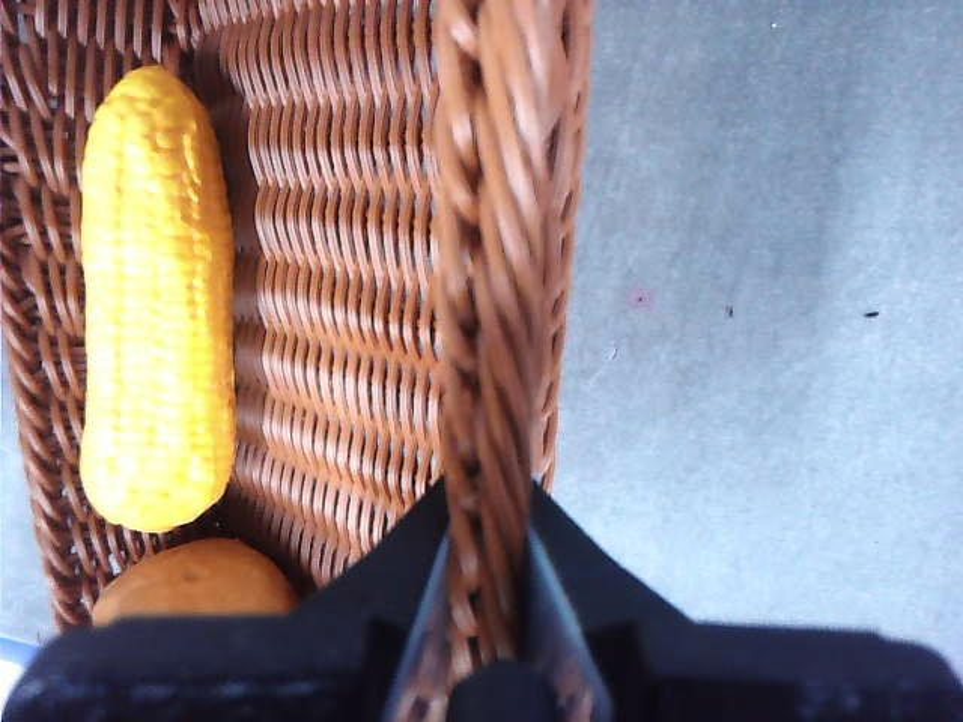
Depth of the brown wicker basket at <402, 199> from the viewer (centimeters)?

I'd estimate 17.6 centimeters.

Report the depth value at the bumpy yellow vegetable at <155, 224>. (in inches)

It's roughly 7.7 inches from the lens.

